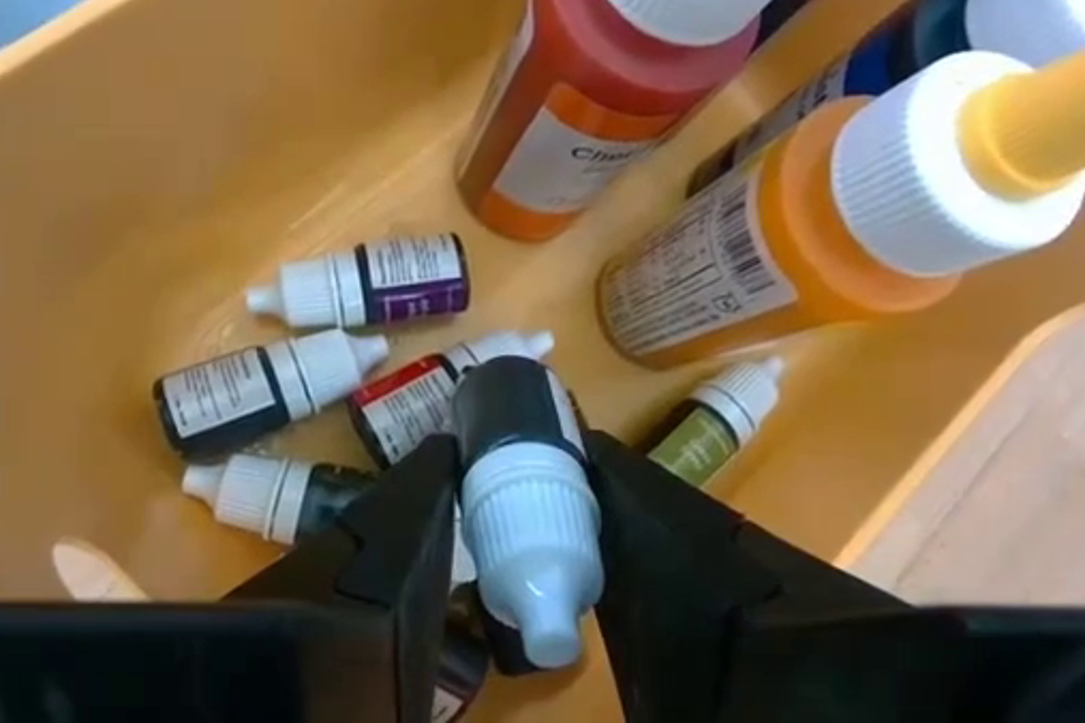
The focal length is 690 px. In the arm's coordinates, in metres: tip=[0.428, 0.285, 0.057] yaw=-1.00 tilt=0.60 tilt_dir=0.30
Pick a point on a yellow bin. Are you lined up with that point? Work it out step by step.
Yellow bin: at (26, 317)
Where the gripper would land, going straight down: (521, 464)
Offset right in the image ≈ -0.077 m
Offset up in the image ≈ 0.022 m
Image right, in the arm's axes = (cos(yaw), sin(yaw)) = (cos(-1.00), sin(-1.00)) = (0.540, -0.841)
Image up, in the arm's axes = (-sin(yaw), cos(yaw)) = (0.841, 0.540)
Move = offset right · image right + offset up · image up = -0.077 · (0.540, -0.841) + 0.022 · (0.841, 0.540) = (-0.023, 0.077) m
Goal = tip + move = (0.428, 0.285) + (-0.023, 0.077) = (0.405, 0.362) m
Distance to move = √((-0.023)² + 0.077²) = 0.080 m
Lined up (within 0.02 m)? 0.080 ≥ 0.02, so no
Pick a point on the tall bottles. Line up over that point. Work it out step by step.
Tall bottles: at (795, 234)
Where the gripper would land, going straight down: (521, 464)
Offset right in the image ≈ 0.036 m
Offset up in the image ≈ 0.033 m
Image right, in the arm's axes = (cos(yaw), sin(yaw)) = (cos(-1.00), sin(-1.00)) = (0.540, -0.841)
Image up, in the arm's axes = (-sin(yaw), cos(yaw)) = (0.841, 0.540)
Move = offset right · image right + offset up · image up = 0.036 · (0.540, -0.841) + 0.033 · (0.841, 0.540) = (0.047, -0.012) m
Goal = tip + move = (0.428, 0.285) + (0.047, -0.012) = (0.475, 0.273) m
Distance to move = √(0.047² + (-0.012)²) = 0.049 m
Lined up before the move (within 0.02 m)? 0.049 ≥ 0.02, so no
